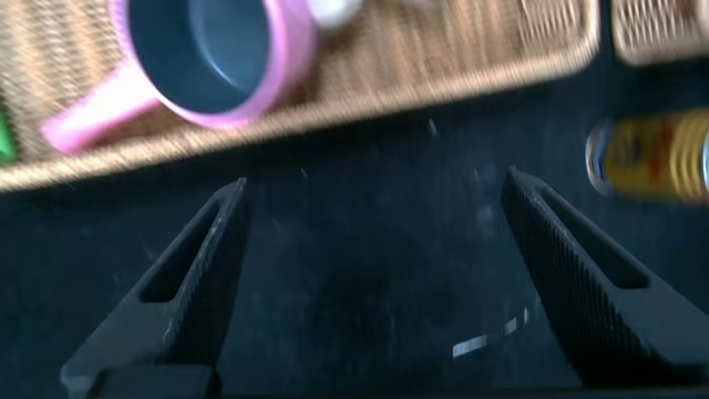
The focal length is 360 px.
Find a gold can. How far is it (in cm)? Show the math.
Location: (646, 151)
Edge pixels: (647, 118), (647, 197)
Apparent span = 197 - 118 = 79 px
Physical span ≈ 6.6 cm
Depth = focal length * physical span / apparent span = 360 * 6.6 / 79 = 30.1 cm
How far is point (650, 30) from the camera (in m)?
0.305
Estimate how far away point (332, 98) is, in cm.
26.1
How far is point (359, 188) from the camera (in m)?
0.278
